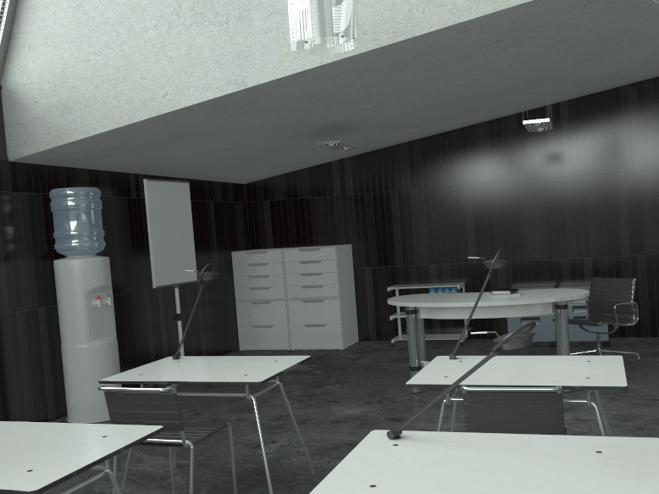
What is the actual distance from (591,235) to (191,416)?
187 inches

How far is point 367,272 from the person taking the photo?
8.87 metres

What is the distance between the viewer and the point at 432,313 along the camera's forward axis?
5821mm

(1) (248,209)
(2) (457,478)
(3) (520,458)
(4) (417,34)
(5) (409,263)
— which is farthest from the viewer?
(1) (248,209)

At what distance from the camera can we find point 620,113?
7925mm

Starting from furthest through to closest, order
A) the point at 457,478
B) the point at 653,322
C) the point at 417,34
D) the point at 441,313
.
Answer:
the point at 653,322 → the point at 441,313 → the point at 417,34 → the point at 457,478

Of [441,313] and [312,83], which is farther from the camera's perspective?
[441,313]

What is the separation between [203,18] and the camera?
5.00 meters

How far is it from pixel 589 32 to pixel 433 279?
3830 millimetres

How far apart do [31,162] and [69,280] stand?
951 mm

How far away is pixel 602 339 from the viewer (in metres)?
7.52

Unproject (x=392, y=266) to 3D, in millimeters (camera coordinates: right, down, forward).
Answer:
(736, 228, 8763)

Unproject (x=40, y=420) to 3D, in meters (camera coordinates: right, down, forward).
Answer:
(-2.19, 1.31, 5.65)

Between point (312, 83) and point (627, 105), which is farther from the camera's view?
point (627, 105)

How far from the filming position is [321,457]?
14.5ft

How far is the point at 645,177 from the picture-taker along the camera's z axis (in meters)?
7.86

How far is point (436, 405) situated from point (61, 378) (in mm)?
2931

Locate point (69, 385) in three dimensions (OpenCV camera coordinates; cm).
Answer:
(-197, 105, 567)

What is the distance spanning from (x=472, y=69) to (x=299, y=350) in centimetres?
404

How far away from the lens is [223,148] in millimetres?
6764

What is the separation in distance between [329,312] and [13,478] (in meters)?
6.25

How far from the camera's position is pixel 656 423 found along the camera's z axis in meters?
4.71

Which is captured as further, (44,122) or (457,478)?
(44,122)
